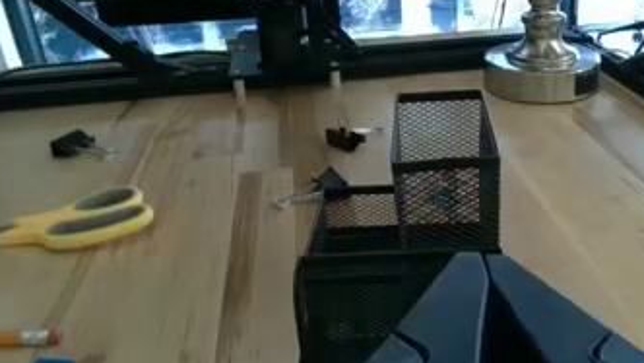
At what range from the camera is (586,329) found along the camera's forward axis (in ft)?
0.236

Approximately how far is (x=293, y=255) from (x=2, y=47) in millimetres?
2673

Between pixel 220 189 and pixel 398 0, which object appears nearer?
pixel 220 189

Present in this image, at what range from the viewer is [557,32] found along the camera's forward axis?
63.4 cm

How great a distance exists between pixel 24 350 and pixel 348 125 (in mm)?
341

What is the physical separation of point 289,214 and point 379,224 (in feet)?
0.222

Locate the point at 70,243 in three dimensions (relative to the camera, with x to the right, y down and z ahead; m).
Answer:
(-0.163, 0.041, 0.451)

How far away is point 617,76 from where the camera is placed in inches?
25.65

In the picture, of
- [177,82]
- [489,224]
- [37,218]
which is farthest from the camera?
[177,82]

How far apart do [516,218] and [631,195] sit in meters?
0.096

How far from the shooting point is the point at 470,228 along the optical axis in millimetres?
320

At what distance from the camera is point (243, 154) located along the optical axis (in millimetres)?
575

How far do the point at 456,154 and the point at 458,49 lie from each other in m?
0.443

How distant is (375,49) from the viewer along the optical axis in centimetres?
77.1

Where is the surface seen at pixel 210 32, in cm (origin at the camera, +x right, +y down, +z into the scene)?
(-16.7, -23.2, 101.6)

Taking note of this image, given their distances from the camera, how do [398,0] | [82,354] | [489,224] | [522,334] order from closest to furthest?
1. [522,334]
2. [489,224]
3. [82,354]
4. [398,0]

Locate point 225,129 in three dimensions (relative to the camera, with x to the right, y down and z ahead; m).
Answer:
(-0.089, -0.051, 0.631)

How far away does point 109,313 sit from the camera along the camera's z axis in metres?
0.387

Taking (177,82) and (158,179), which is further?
(177,82)

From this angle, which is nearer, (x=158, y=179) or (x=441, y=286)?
(x=441, y=286)

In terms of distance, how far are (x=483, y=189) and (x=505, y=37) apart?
533 millimetres

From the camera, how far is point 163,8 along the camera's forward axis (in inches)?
39.57

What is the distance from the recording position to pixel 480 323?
0.247 feet
